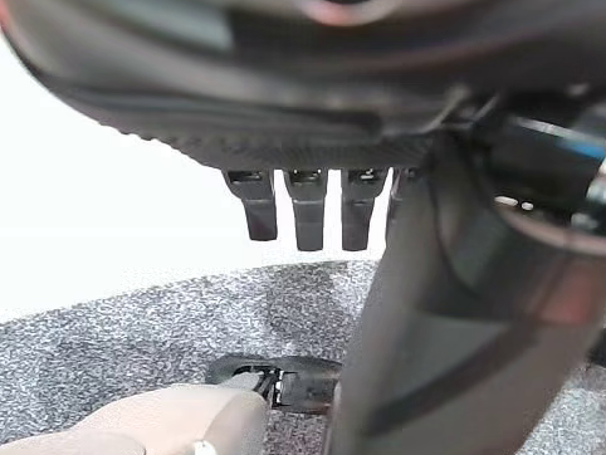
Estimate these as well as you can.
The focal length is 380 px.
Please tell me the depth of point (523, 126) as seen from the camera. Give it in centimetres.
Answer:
5.2 centimetres
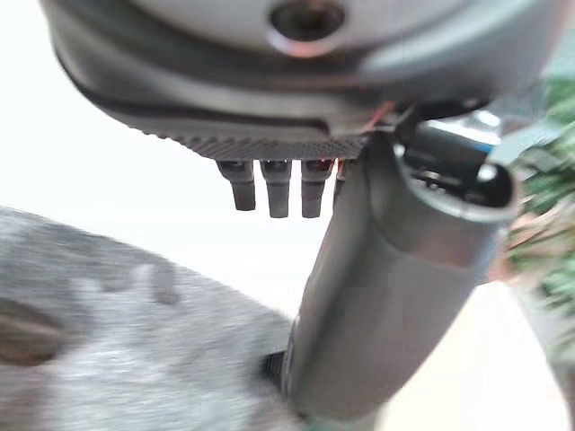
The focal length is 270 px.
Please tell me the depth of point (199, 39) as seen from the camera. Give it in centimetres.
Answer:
4.4 centimetres
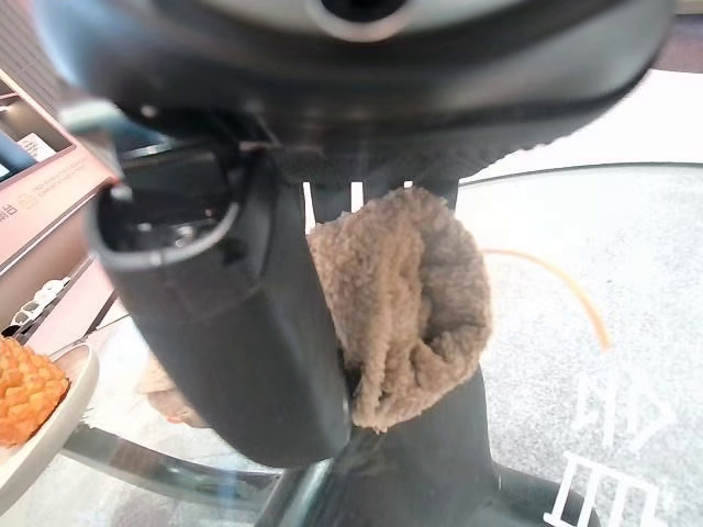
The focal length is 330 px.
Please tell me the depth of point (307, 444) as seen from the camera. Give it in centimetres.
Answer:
8.1 centimetres
